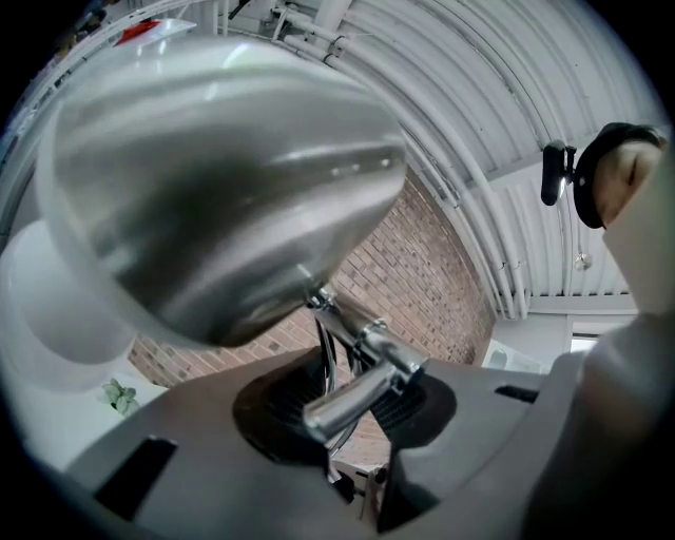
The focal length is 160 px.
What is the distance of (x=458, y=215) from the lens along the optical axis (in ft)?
3.844

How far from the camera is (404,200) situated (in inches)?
42.01

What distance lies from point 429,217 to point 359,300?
922 millimetres

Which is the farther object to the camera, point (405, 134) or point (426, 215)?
point (426, 215)

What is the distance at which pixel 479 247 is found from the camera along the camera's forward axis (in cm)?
125.1

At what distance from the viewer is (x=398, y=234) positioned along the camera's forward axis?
3.307ft

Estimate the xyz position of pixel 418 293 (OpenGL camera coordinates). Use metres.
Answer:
(0.558, -0.180, -1.042)

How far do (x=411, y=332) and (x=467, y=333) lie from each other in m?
0.960

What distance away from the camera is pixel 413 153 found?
1.078 meters

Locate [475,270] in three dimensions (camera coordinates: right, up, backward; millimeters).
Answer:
(1533, -27, -1468)

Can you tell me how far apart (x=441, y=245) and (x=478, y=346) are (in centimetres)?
147.1

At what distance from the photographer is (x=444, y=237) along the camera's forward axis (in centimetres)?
123.6

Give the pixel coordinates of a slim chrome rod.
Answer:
(370, 382)

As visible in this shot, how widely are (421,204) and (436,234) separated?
0.281 meters

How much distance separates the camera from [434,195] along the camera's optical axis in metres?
1.237

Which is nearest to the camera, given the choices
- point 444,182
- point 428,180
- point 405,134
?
point 405,134

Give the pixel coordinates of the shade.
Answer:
(211, 169)

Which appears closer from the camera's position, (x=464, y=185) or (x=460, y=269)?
(x=464, y=185)

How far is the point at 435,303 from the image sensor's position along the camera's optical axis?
3.665ft
